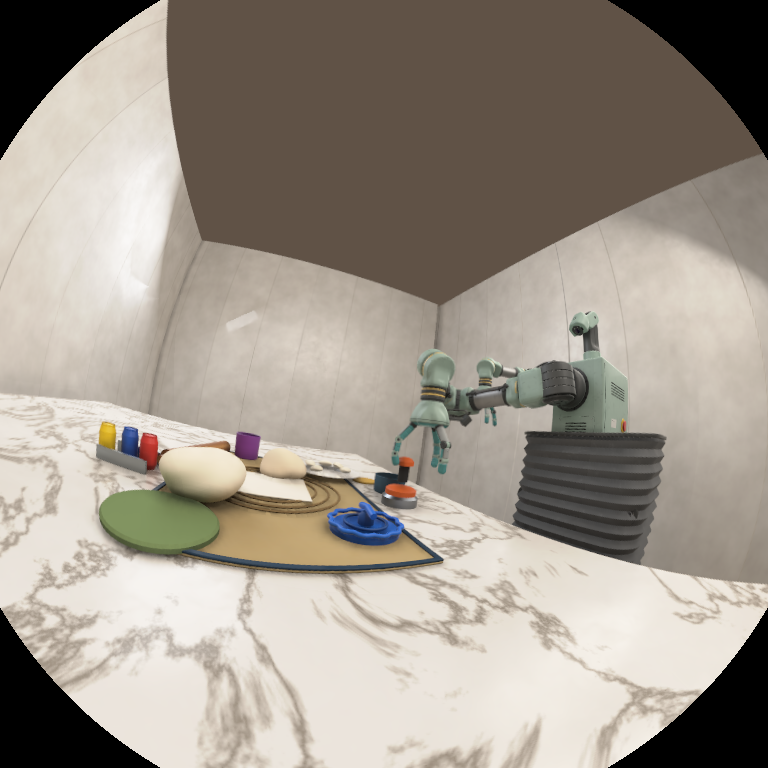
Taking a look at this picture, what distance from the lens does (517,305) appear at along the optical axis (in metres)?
1.949

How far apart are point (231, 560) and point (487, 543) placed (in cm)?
40.3

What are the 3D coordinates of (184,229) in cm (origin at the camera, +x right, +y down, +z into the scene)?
(-176.1, -136.4, 161.9)

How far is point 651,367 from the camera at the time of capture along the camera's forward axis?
2.952 feet

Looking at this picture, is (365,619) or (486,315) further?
(486,315)

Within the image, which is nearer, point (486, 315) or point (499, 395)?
point (499, 395)

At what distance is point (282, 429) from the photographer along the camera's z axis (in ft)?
7.556

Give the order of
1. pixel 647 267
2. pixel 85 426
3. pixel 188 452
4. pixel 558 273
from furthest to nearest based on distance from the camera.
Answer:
pixel 558 273 → pixel 647 267 → pixel 85 426 → pixel 188 452

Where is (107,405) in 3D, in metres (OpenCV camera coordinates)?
(-1.473, 0.115, 0.876)

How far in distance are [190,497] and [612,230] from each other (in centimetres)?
231.8

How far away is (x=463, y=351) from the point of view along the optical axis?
8.369 feet

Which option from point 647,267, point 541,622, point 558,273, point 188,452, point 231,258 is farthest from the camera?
point 231,258

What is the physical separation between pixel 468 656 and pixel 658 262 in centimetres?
188.2

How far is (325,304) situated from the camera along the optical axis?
2.566 m

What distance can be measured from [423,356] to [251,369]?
2.060 metres

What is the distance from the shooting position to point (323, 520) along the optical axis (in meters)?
0.421

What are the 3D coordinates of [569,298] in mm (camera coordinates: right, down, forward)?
(1277, -589, 1472)

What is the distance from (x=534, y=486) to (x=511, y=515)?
48.43 inches

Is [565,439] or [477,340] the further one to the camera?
[477,340]

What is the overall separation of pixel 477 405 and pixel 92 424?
4.150 ft

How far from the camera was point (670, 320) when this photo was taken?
78.9 centimetres

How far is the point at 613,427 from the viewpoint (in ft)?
1.783

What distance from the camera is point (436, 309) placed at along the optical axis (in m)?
3.092
